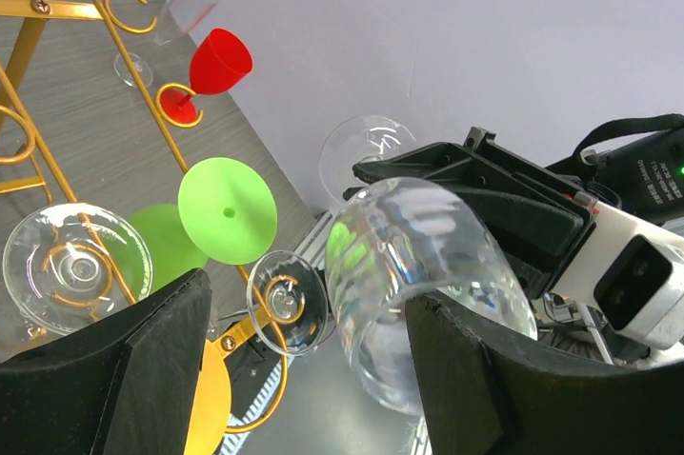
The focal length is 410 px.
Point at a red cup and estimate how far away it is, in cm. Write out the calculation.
Pixel: (220, 67)
Opposite edges: (192, 89), (241, 41)
Size in pixels = √((241 − 192)² + (89 − 41)²) = 69 px
Physical size ≈ 11.3 cm
Distance from the camera = focal length × physical size / size in pixels = 410 × 11.3 / 69 = 67.1 cm
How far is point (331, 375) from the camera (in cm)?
79.7
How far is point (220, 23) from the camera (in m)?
0.86
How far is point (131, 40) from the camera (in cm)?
72.0
